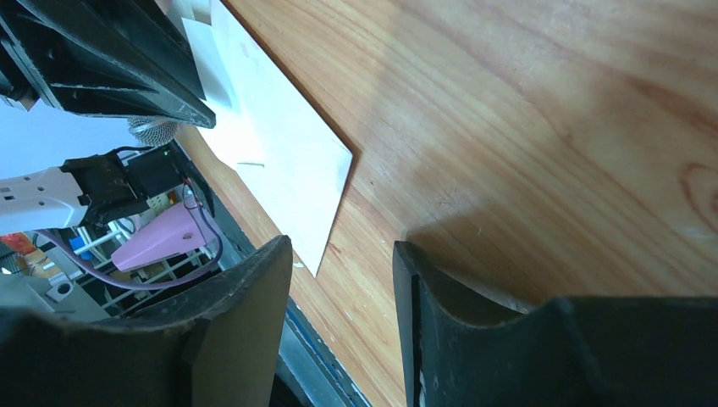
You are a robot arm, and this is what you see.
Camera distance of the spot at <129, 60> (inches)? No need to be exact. 7 inches
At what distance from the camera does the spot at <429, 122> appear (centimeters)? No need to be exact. 10 centimeters
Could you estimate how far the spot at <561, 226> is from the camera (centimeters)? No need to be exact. 9 centimeters
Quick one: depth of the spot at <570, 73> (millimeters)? 68 millimeters
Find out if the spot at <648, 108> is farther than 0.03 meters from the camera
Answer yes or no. Yes
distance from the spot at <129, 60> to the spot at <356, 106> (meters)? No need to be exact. 0.13 meters
